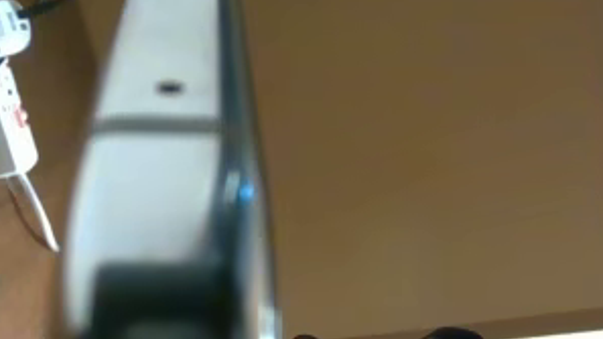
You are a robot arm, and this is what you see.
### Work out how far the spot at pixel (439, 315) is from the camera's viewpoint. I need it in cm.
86.9

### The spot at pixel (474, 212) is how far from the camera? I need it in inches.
33.7

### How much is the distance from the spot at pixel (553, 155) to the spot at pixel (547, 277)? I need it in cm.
15.0

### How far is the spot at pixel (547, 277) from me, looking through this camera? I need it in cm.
86.2

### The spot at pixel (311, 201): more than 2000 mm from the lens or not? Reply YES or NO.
NO

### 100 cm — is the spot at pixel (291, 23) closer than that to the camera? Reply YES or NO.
YES

